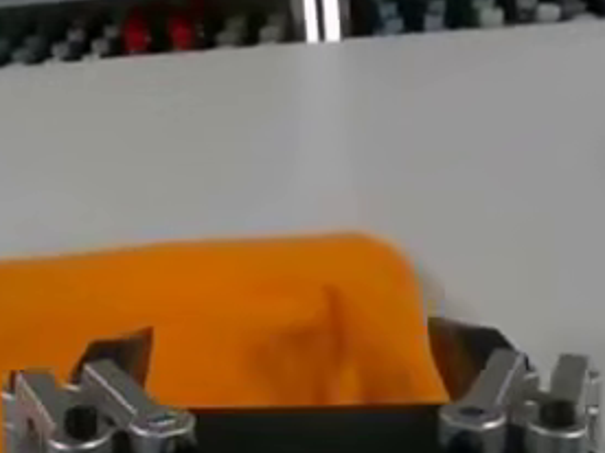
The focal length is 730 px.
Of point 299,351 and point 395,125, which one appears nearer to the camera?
point 299,351

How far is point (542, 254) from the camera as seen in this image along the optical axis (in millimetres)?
349

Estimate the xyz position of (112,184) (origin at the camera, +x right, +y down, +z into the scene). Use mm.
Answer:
(-115, -26, 438)

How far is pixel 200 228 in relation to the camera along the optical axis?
0.394 metres

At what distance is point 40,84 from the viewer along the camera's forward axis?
0.563 meters

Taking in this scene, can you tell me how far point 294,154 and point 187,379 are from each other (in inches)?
7.05

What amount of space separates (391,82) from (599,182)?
16.8cm

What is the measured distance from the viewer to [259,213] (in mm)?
400

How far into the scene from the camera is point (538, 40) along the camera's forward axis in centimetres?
53.2

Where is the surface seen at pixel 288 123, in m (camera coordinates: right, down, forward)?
(-0.010, -0.068, 0.475)

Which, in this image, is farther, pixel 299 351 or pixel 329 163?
pixel 329 163

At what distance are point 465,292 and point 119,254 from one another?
17.4 centimetres

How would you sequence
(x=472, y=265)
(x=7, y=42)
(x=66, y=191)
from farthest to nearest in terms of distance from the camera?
(x=7, y=42) → (x=66, y=191) → (x=472, y=265)

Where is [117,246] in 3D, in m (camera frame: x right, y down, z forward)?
(-0.100, 0.010, 0.389)

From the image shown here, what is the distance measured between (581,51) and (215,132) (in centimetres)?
26.2

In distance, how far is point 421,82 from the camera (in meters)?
0.500

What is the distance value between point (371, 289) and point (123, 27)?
98.4 centimetres

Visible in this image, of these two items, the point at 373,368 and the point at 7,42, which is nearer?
the point at 373,368

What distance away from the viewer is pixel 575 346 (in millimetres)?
303

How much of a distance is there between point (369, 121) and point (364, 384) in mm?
215

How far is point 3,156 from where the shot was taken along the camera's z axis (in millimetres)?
479

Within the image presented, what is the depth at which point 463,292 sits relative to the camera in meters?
0.335

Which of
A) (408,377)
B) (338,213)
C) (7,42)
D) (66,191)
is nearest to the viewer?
(408,377)
